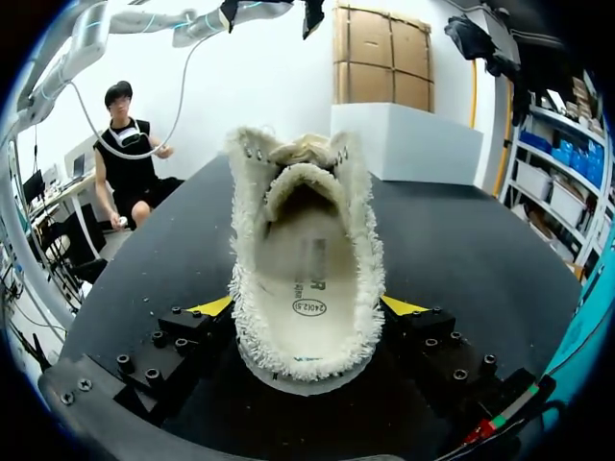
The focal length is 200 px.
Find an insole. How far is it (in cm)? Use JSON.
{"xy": [306, 266], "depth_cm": 12.6}
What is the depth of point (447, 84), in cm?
100.3
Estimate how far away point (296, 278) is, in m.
0.118
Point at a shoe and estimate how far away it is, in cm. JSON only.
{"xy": [306, 285], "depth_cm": 11.3}
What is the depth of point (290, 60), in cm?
106.4
